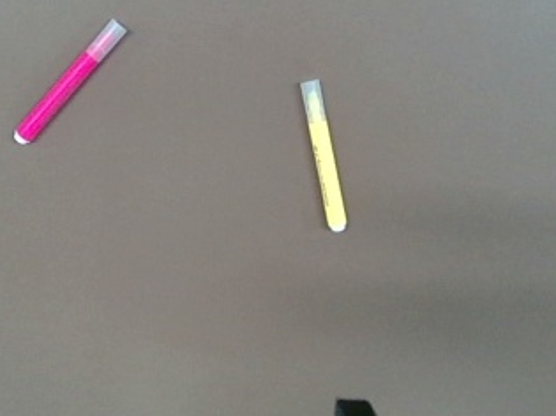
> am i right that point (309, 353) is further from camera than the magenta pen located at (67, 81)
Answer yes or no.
Yes
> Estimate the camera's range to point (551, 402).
0.678 metres or so.
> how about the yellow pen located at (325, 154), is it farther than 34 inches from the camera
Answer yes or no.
No
